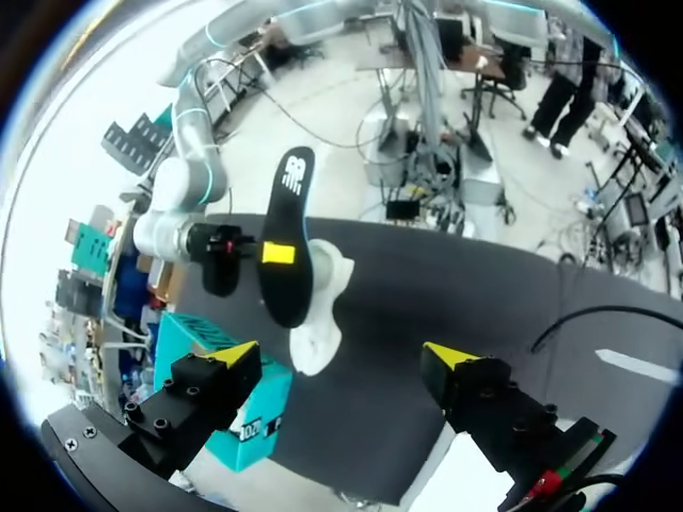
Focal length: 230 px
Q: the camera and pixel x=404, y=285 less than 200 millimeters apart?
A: no
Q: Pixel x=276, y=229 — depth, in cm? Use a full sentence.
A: The distance from the camera to pixel x=276, y=229 is 29.9 centimeters.
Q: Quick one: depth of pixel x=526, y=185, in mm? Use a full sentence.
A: Pixel x=526, y=185 appears at a camera distance of 1119 millimeters.
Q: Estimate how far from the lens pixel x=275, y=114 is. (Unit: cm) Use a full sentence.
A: In this image, the depth of pixel x=275, y=114 is roughly 226.0 centimeters.
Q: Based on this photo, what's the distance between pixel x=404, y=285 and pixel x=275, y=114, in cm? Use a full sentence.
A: The distance from pixel x=404, y=285 to pixel x=275, y=114 is 274.8 centimeters.
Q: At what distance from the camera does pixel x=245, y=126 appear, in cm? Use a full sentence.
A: The distance from the camera to pixel x=245, y=126 is 240.4 centimeters.
